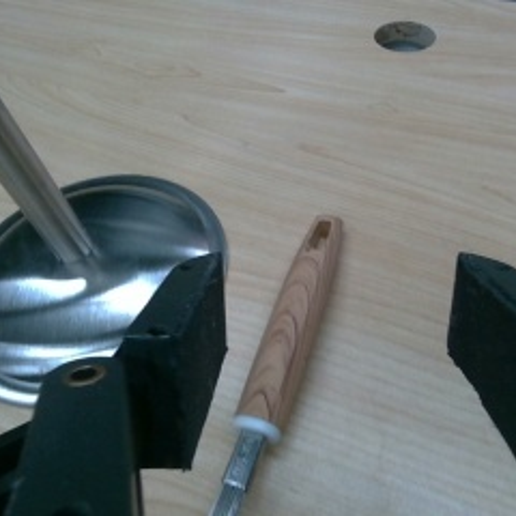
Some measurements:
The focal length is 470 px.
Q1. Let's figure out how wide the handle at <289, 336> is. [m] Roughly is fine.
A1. 0.02 metres

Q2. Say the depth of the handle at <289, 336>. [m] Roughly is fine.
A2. 0.20 metres

